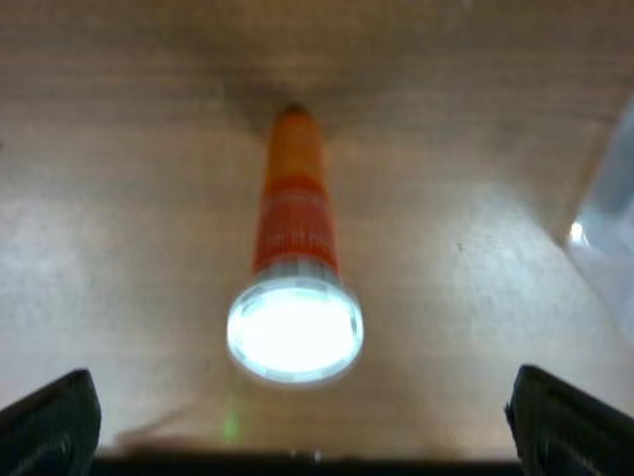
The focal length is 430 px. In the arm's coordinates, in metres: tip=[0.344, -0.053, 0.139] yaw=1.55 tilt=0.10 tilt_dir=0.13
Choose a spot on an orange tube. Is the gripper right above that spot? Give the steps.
Orange tube: at (295, 224)
Going straight down, the gripper lands at: (305, 329)
Error right in the picture ≈ -0.003 m
Error up in the picture ≈ 0.014 m
Picture right, in the arm's axes = (cos(yaw), sin(yaw)) = (cos(1.55), sin(1.55)) = (0.021, 1.000)
Picture up, in the arm's axes = (-sin(yaw), cos(yaw)) = (-1.000, 0.021)
Move = error right × picture right + error up × picture up = -0.003 × (0.021, 1.000) + 0.014 × (-1.000, 0.021) = (-0.014, -0.003) m
Goal = tip + move = (0.344, -0.053) + (-0.014, -0.003) = (0.330, -0.056) m
Length of the move = √((-0.014)² + (-0.003)²) = 0.014 m
Lined up (within 0.02 m)? 0.014 < 0.02, so yes
